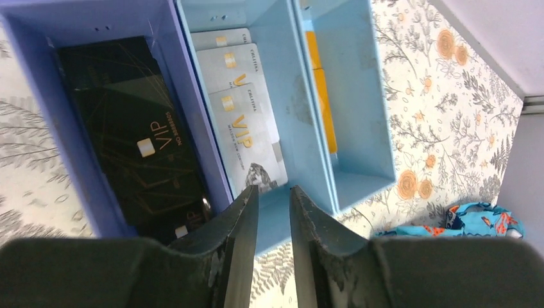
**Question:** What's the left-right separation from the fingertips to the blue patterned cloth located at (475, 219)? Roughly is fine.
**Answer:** 0.30 metres right

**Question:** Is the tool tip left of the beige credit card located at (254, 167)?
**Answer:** No

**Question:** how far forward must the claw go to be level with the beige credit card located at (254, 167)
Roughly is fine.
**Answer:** Roughly 0.06 metres

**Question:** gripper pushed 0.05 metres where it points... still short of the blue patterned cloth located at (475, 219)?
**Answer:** Yes

